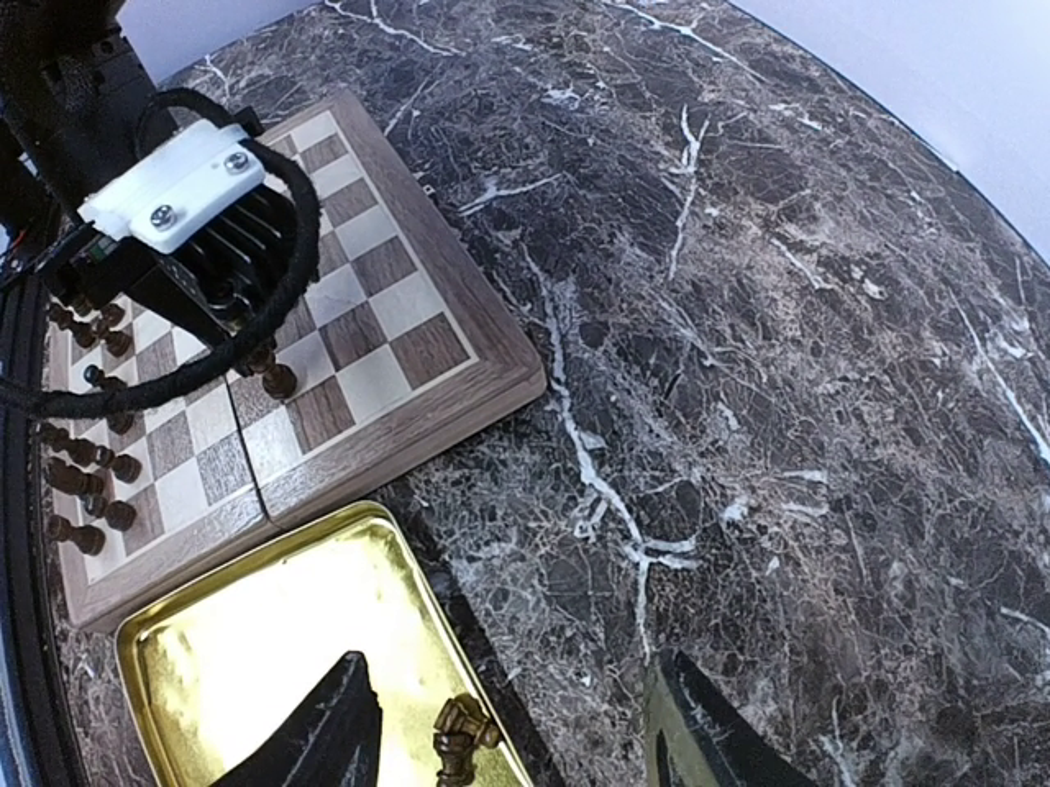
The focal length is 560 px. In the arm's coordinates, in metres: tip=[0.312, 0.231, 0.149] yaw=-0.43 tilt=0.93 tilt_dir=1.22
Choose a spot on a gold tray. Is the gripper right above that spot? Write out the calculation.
Gold tray: at (220, 659)
Where the gripper would land: (546, 671)
Error right in the image: about -0.156 m
Error up in the image: about -0.007 m, ignoring height (the point only appears above the landing spot because of the viewpoint)
Image right, in the arm's axes = (cos(yaw), sin(yaw)) = (cos(-0.43), sin(-0.43)) = (0.909, -0.417)
Image up, in the arm's axes = (-sin(yaw), cos(yaw)) = (0.417, 0.909)
Move = error right * image right + error up * image up = -0.156 * (0.909, -0.417) + (-0.007) * (0.417, 0.909) = (-0.145, 0.059) m
Goal = tip + move = (0.312, 0.231) + (-0.145, 0.059) = (0.167, 0.290) m
Distance to move = sqrt((-0.145)^2 + 0.059^2) = 0.157 m
Lined up (within 0.02 m)? 0.157 >= 0.02, so no
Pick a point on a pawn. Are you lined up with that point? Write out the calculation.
Pawn: at (89, 540)
Where the gripper would land: (546, 671)
Error right in the image: about -0.233 m
Error up in the image: about 0.042 m
Image right, in the arm's axes = (cos(yaw), sin(yaw)) = (cos(-0.43), sin(-0.43)) = (0.909, -0.417)
Image up, in the arm's axes = (-sin(yaw), cos(yaw)) = (0.417, 0.909)
Move = error right * image right + error up * image up = -0.233 * (0.909, -0.417) + 0.042 * (0.417, 0.909) = (-0.194, 0.135) m
Goal = tip + move = (0.312, 0.231) + (-0.194, 0.135) = (0.118, 0.366) m
Distance to move = sqrt((-0.194)^2 + 0.135^2) = 0.236 m
Lined up (within 0.02 m)? 0.236 >= 0.02, so no
